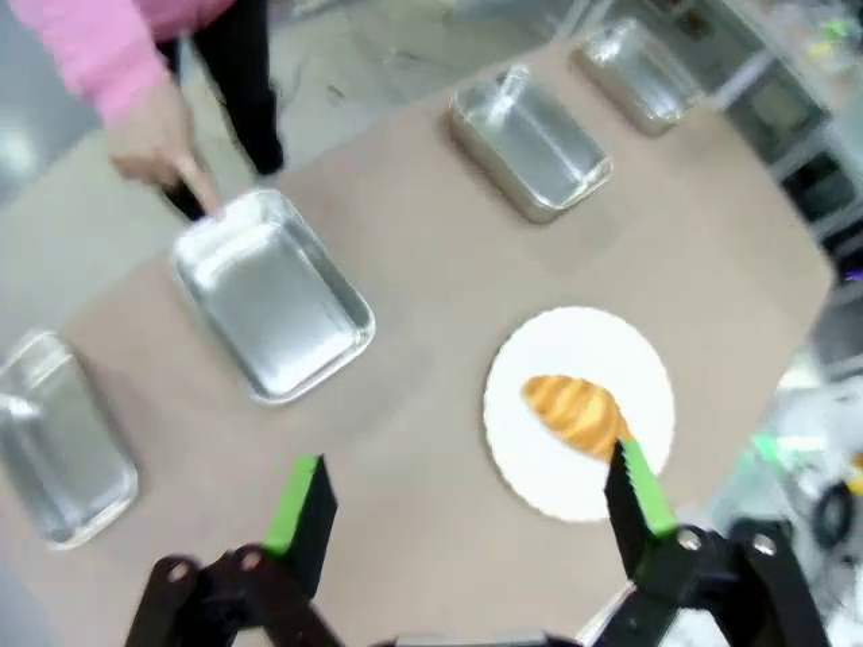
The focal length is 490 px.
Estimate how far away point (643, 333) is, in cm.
54.5
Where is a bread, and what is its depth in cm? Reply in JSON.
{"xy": [583, 414], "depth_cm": 46.0}
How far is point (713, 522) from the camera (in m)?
0.665
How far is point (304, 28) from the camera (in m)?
1.620
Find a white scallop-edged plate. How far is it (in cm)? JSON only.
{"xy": [576, 343], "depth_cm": 51.0}
